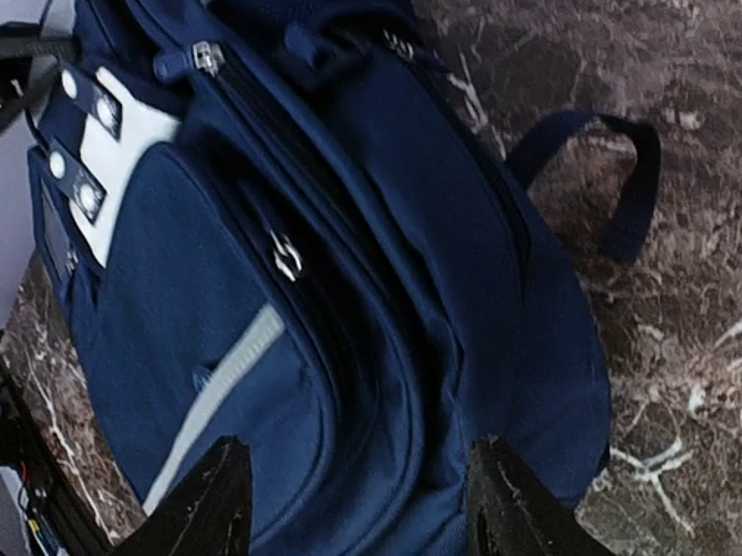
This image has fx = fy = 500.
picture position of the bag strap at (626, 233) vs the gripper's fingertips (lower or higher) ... higher
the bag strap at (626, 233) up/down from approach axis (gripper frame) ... down by 41 mm
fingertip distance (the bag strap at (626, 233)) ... 233 mm
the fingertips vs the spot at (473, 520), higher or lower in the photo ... higher
